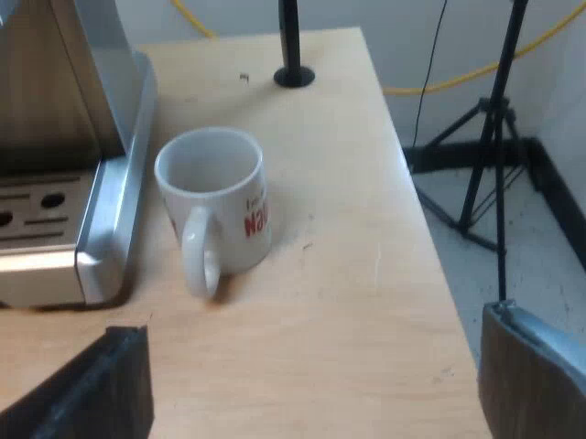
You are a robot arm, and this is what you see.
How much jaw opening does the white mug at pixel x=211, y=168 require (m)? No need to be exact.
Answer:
Approx. 0.08 metres
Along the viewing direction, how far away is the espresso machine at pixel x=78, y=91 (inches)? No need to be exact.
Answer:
Approx. 18 inches
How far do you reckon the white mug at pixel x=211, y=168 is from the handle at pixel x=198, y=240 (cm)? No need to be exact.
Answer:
Approx. 10 centimetres
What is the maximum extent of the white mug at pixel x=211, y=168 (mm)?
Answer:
Approx. 121 millimetres
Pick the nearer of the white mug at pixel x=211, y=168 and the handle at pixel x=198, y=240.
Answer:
The handle
